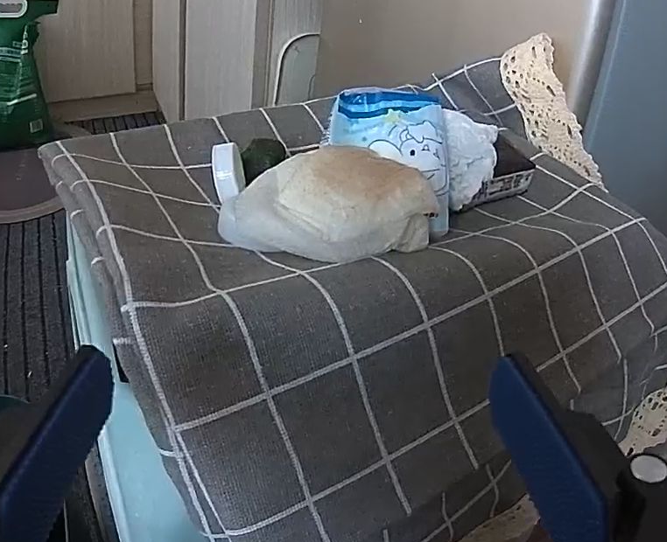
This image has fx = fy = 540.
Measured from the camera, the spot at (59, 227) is 97.4 centimeters away.
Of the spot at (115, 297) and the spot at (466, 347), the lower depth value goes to the spot at (115, 297).
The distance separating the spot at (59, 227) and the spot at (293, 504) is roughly 97.9 centimeters.
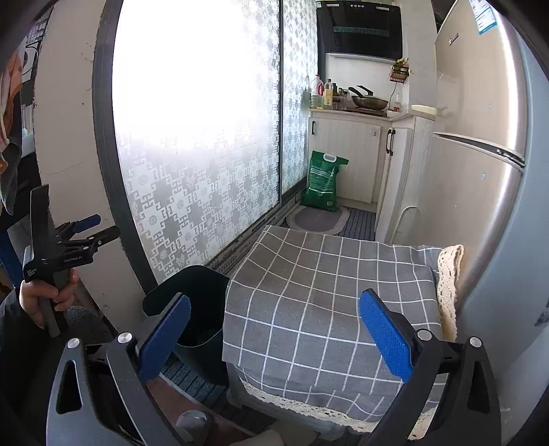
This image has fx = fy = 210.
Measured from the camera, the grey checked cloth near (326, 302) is 24.7 centimeters away.
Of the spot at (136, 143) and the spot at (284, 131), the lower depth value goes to the spot at (136, 143).
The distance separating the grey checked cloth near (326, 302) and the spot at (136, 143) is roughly 52.5 centimeters.
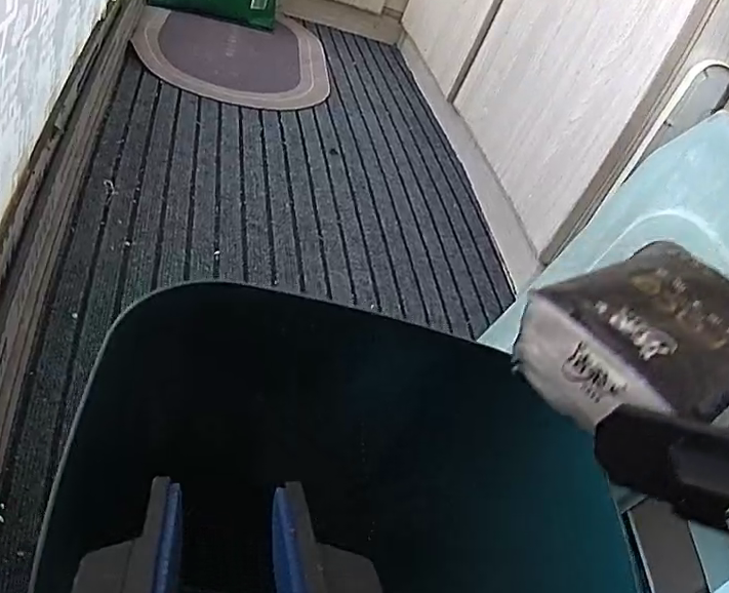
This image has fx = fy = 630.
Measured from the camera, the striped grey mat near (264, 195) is 80.7 centimeters away.
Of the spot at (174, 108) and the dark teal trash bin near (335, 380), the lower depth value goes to the dark teal trash bin near (335, 380).
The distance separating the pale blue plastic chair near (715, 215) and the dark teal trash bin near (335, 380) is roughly 20.2 centimeters.
